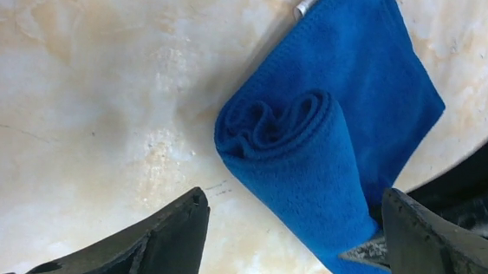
Determine how far the end effector tips are from the dark blue towel near x=328, y=140. Roughly is fine.

4 cm

